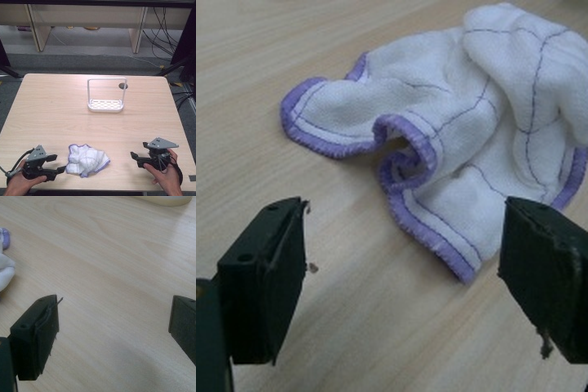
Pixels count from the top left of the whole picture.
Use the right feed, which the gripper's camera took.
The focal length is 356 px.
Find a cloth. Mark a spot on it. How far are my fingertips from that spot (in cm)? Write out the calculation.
Where the fingertips would meet: pixel (405, 219), depth ≈ 11.4 cm
Cloth: pixel (474, 123), depth ≈ 15.0 cm
Forward = object depth - fingertip depth = 15.0 - 11.4 = 3.6 cm
Right of the fingertips ≈ 3.2 cm
Down from the fingertips ≈ -3.8 cm
Distance = sqrt(forward^2 + right^2 + down^2) = sqrt(3.6^2 + 3.2^2 + (-3.8)^2) = 6.1 cm
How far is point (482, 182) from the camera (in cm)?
16.0
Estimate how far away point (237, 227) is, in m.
0.13
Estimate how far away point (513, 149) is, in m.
0.16
